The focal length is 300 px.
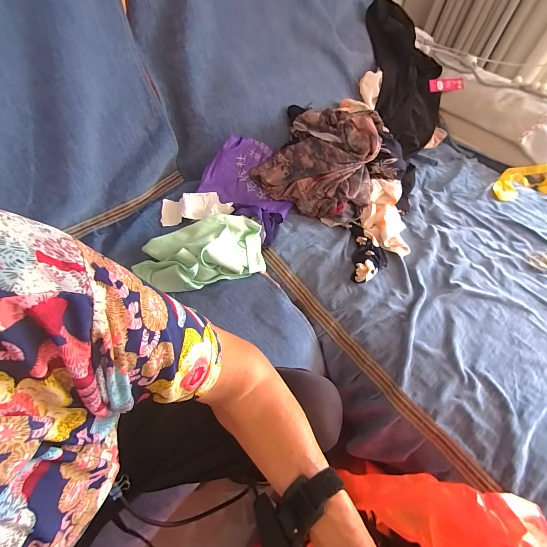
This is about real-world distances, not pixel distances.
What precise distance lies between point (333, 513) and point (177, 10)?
0.899 metres

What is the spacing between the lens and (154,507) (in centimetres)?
44.8

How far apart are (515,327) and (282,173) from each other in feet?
1.850

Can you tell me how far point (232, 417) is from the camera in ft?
1.106

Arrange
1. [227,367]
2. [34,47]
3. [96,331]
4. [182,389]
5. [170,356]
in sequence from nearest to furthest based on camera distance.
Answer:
[96,331], [170,356], [182,389], [227,367], [34,47]

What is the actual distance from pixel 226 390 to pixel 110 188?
20.88 inches

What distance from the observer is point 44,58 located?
50.9cm

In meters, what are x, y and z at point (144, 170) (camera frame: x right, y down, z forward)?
(-0.276, -0.221, 0.645)

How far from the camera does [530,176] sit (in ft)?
2.833

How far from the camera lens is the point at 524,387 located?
0.495m

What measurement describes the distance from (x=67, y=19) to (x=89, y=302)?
0.620 metres

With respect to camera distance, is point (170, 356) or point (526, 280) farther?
point (526, 280)

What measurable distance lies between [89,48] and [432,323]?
2.657 feet

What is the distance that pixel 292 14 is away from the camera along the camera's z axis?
745mm

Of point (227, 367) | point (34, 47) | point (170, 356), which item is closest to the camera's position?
point (170, 356)

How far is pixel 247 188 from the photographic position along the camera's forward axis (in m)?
0.707

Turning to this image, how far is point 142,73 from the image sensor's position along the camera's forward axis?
0.636 metres

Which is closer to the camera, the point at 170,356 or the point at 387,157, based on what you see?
the point at 170,356

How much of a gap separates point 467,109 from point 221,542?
73.36 inches

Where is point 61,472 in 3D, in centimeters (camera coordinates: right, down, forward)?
(-15.2, 14.3, 21.6)

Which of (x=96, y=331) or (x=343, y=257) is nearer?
(x=96, y=331)

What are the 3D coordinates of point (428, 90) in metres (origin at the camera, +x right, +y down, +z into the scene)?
(0.499, -0.591, 0.972)

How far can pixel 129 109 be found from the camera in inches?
24.79
